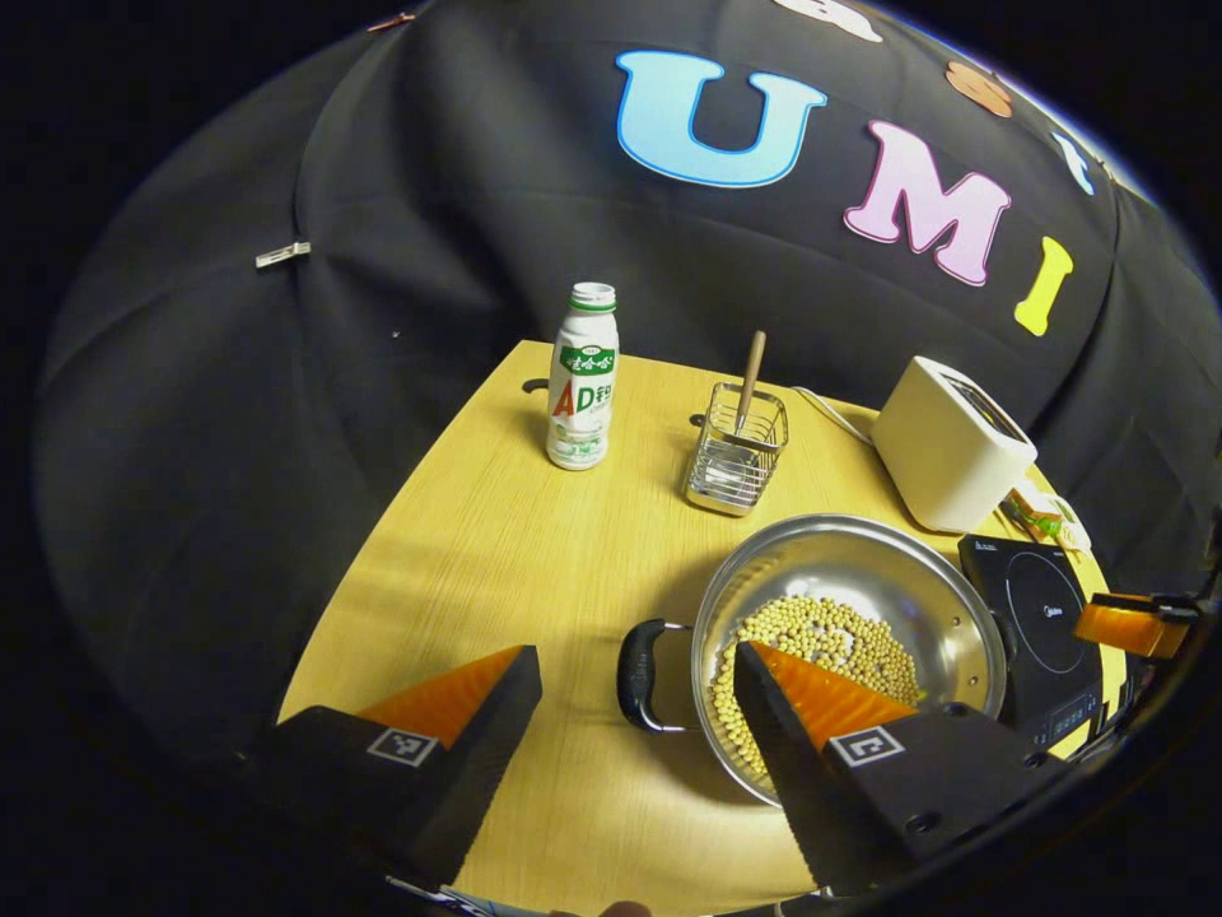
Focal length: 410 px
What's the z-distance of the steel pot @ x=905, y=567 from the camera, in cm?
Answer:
29.1
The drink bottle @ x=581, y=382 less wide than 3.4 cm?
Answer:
no
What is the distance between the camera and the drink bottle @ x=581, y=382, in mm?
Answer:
339
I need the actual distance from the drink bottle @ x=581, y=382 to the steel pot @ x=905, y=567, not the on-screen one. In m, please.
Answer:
0.340
